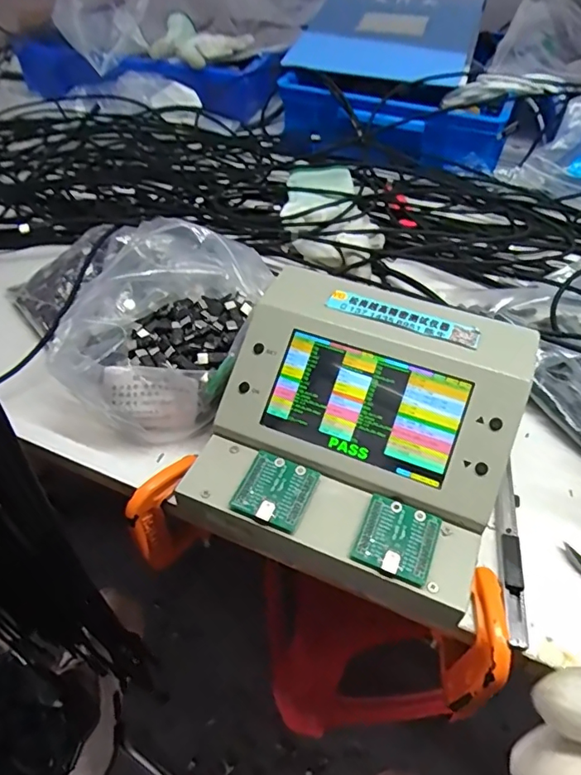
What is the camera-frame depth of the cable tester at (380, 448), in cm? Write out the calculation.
Opposite edges: (399, 294), (318, 580)
Real size across the line of sight ≈ 17.5 cm
Size in the image = sqrt((399 - 318)^2 + (580 - 294)^2) = 297 px
Focal length ≈ 510 px
Distance from the camera = focal length * real size / size in the image = 510 * 17.5 / 297 = 30.1 cm
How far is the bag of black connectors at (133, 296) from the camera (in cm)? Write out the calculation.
Opposite edges: (202, 227), (115, 429)
Real size across the line of sight ≈ 15.2 cm
Size in the image = sqrt((202 - 115)^2 + (429 - 227)^2) = 220 px
Distance from the camera = focal length * real size / size in the image = 510 * 15.2 / 220 = 35.2 cm
